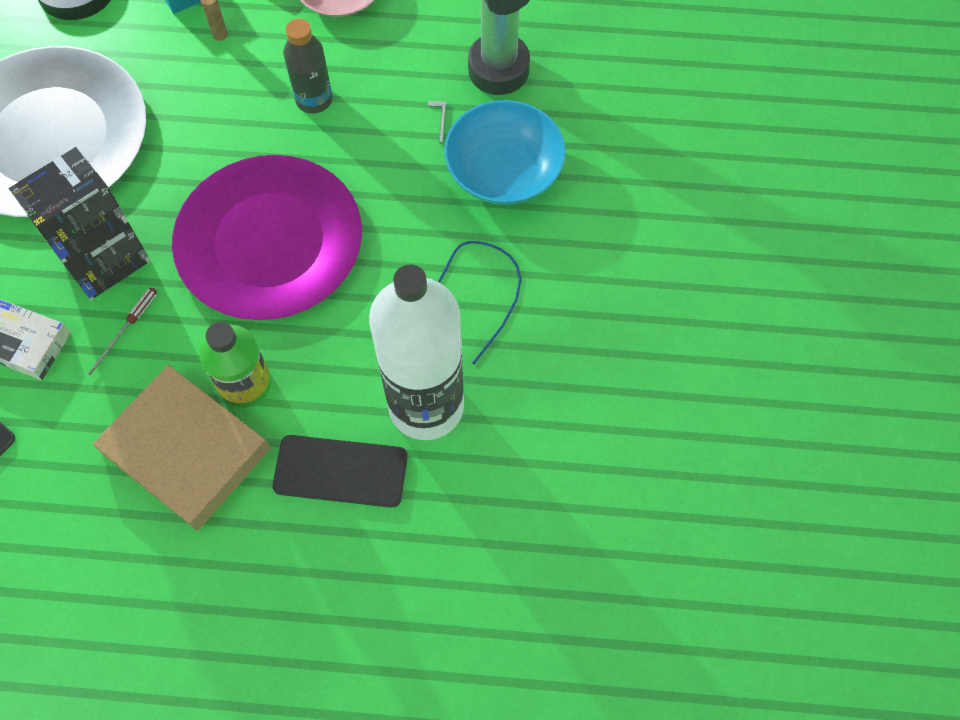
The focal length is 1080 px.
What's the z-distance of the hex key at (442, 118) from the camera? 1.41 m
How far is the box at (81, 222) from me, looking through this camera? 1.19 m
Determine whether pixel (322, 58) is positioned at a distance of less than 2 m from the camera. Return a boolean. True
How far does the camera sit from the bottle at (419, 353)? 1.02 m
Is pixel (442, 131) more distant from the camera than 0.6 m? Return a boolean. True
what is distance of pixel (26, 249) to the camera 1.34 m
